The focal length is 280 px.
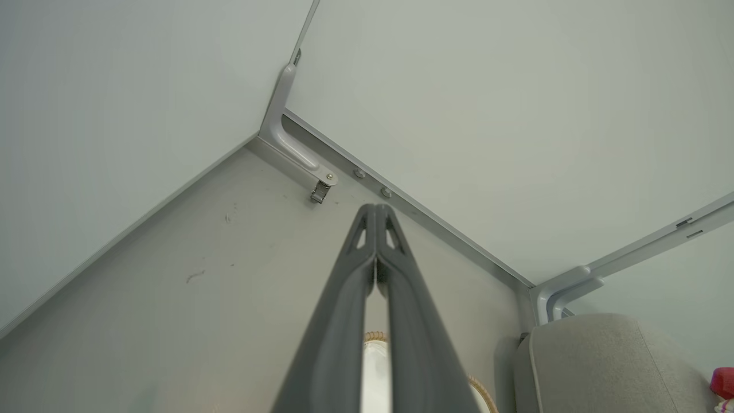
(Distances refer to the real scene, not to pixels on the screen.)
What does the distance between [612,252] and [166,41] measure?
3.205 feet

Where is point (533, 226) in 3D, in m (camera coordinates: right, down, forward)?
(0.431, 0.075, 0.724)

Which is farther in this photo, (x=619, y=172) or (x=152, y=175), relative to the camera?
(x=619, y=172)

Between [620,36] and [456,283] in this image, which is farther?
[456,283]

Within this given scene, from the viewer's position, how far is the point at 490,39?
1.650ft

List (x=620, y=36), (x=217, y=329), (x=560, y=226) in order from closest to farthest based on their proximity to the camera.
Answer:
(x=217, y=329)
(x=620, y=36)
(x=560, y=226)

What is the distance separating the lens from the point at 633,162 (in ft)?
1.860

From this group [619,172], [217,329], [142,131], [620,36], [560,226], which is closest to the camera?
[142,131]

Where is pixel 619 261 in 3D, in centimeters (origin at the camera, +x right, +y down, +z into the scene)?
(67.0, 17.0, 72.5)

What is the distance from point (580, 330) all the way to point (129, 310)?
749 millimetres

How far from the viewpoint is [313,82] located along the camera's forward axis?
64.2 cm

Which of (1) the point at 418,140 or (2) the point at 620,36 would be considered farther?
(1) the point at 418,140

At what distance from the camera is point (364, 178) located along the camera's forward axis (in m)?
0.743

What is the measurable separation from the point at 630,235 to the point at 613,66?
0.438 metres

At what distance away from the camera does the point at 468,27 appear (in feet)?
1.638

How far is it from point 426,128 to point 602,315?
52.7 cm

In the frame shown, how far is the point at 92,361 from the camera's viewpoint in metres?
0.281

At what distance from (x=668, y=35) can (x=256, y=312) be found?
30.62 inches

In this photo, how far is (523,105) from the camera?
1.825 ft

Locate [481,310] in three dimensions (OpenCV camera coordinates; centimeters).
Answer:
(29.6, 29.0, 72.1)

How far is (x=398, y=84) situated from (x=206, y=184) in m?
0.422

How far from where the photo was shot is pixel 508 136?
1.978 feet

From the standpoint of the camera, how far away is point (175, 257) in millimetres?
390
